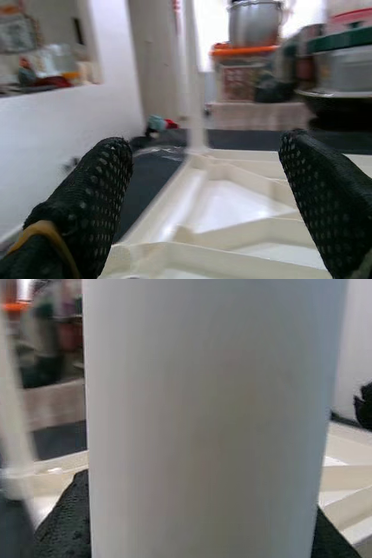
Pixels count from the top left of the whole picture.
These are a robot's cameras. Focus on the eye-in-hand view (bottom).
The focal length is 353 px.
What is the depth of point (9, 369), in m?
0.41
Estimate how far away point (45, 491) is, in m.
0.45
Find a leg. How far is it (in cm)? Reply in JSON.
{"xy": [210, 438], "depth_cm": 5.7}
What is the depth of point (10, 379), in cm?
41.9
